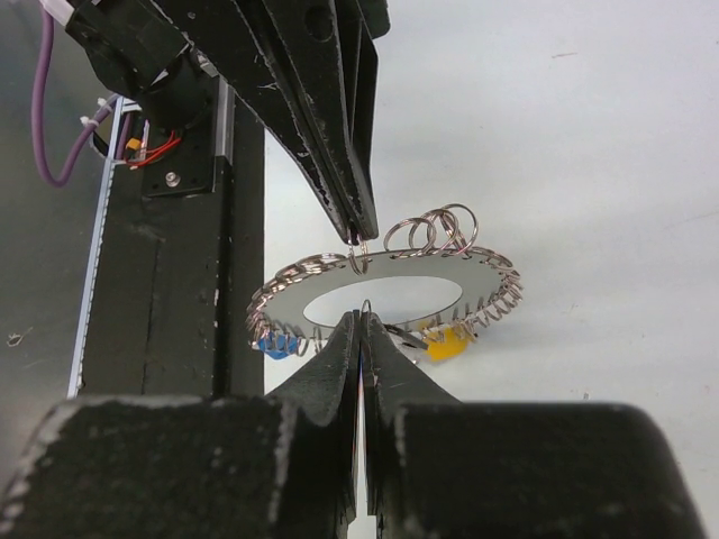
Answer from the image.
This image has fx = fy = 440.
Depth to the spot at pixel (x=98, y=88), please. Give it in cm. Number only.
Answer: 50.1
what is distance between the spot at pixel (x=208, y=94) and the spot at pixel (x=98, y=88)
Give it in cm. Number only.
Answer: 15.0
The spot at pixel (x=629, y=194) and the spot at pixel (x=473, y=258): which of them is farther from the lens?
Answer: spot at pixel (x=629, y=194)
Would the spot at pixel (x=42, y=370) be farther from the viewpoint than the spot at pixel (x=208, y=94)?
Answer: no
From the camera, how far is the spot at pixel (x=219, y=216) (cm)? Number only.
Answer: 41.6
